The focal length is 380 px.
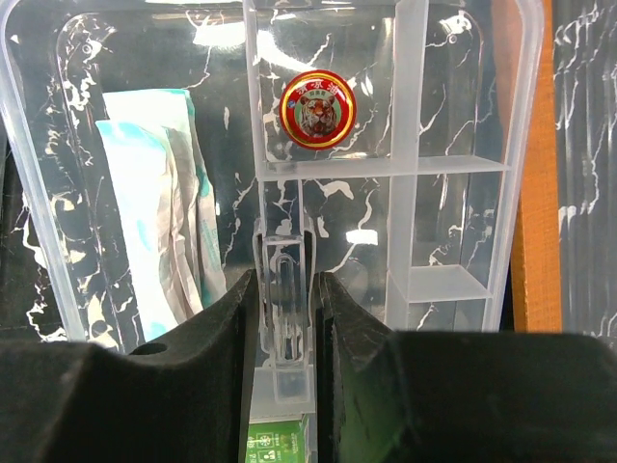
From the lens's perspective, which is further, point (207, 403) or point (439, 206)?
point (439, 206)

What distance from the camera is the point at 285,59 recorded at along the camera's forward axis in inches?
6.73

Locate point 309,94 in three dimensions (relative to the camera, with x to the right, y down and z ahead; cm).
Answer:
(0.0, -5.0, 13.5)

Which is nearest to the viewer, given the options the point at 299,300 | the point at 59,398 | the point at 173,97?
the point at 59,398

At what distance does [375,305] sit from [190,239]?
0.103m

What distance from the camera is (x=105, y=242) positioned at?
7.59 inches

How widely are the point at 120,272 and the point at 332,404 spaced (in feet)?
0.507

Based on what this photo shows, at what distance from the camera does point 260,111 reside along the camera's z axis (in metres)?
0.171

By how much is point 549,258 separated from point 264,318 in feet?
0.419

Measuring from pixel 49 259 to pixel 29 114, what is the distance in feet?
0.235

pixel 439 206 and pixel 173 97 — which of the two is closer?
pixel 173 97

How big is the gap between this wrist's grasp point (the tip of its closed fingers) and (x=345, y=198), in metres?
0.056

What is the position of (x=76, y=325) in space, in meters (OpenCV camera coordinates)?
(-0.124, 0.048, 0.201)

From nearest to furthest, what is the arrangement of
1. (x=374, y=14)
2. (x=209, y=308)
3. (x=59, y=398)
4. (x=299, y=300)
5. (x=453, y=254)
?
(x=59, y=398) < (x=209, y=308) < (x=299, y=300) < (x=374, y=14) < (x=453, y=254)

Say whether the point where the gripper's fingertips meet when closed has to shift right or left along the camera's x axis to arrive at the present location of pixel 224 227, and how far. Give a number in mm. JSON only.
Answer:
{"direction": "left", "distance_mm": 34}

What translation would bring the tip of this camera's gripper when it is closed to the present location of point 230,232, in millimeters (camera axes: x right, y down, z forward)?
(-31, -18, 41)

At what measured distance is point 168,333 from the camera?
8.3cm

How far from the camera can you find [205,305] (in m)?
0.150

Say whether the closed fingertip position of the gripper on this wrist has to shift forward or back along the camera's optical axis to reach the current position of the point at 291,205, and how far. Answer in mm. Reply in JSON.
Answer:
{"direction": "forward", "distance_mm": 34}

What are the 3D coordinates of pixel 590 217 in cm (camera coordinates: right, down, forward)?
(13.7, -0.9, 18.2)

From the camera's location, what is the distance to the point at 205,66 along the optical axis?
172 millimetres

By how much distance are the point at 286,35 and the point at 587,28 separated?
0.131 meters

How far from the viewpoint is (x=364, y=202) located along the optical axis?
185 millimetres

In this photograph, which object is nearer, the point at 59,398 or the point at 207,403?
the point at 59,398

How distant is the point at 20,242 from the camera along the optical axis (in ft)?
0.635

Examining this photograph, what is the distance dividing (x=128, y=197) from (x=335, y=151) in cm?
9.3

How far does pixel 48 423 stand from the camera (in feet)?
0.095
